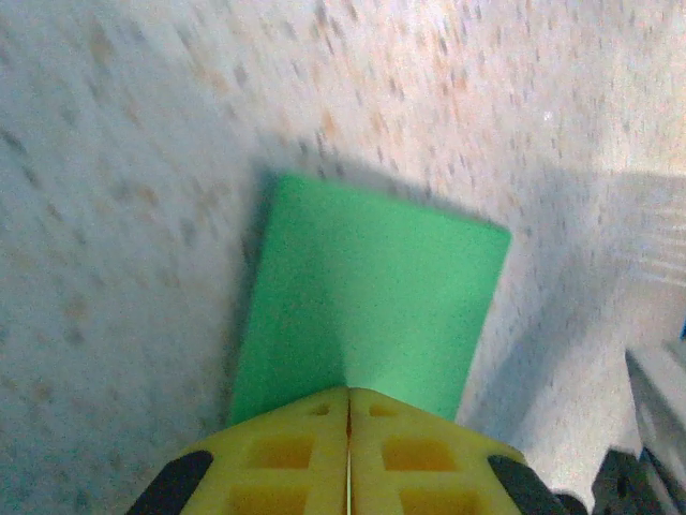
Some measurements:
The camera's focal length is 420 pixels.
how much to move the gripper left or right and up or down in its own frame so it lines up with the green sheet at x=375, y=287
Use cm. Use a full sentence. Move the gripper 0.6 cm to the right and 2.5 cm up.
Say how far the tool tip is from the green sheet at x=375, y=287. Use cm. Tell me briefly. I'd put it at 2.8 cm.
